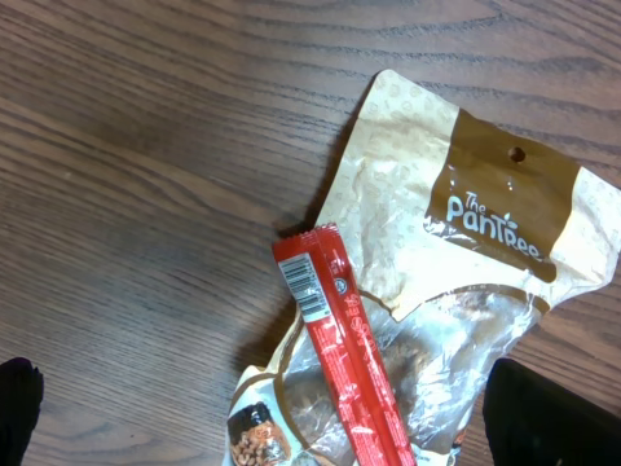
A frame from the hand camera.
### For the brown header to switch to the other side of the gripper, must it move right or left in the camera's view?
left

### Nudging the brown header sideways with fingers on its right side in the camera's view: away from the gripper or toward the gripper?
toward the gripper

